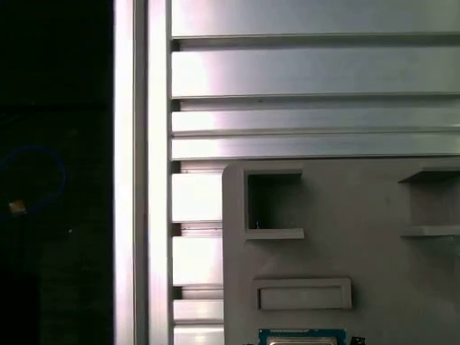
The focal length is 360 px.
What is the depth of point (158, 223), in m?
0.228
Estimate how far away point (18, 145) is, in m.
1.093
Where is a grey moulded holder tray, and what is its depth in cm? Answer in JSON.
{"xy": [447, 193], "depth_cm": 21.1}
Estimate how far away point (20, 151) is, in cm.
109.3
